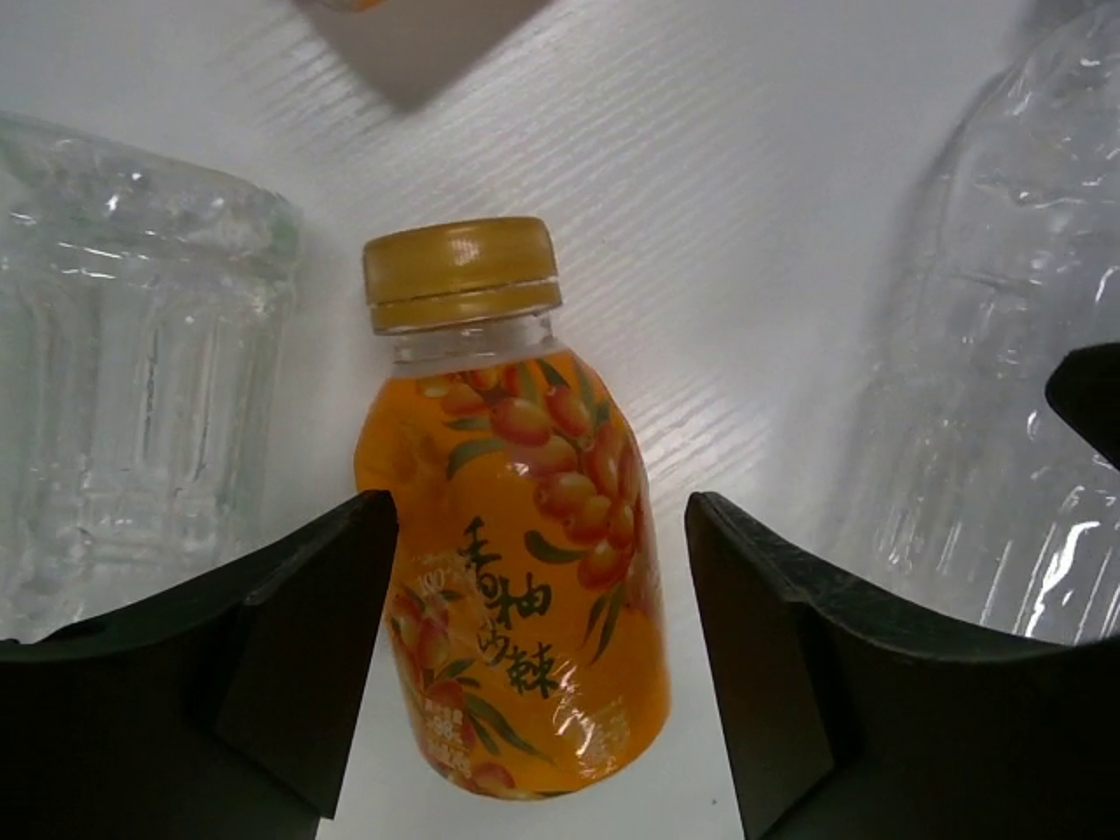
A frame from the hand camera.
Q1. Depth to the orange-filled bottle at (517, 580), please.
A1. 12.7 cm

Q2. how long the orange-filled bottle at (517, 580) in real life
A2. 11.2 cm

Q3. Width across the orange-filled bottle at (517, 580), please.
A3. 5.2 cm

